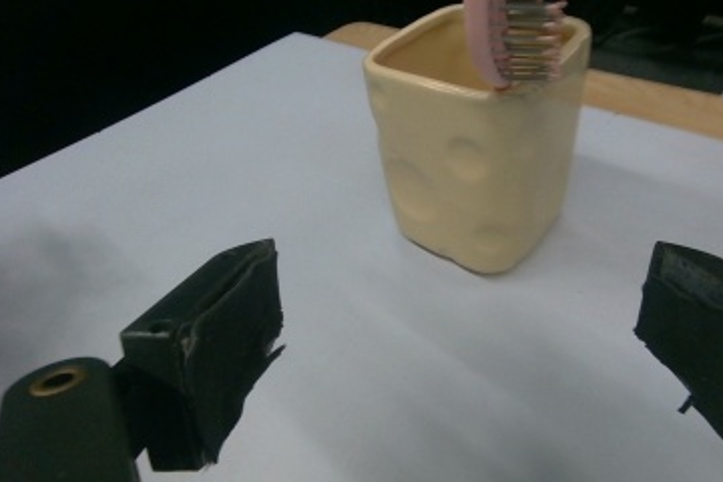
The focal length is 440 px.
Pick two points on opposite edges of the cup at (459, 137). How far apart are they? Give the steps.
True size ≈ 9.9 cm
Opposite edges: (376, 128), (574, 151)
Size in the image = sqrt((574 - 376)^2 + (151 - 128)^2) = 199 px
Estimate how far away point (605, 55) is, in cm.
166.4
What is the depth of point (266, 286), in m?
0.084
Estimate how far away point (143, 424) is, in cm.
6.4
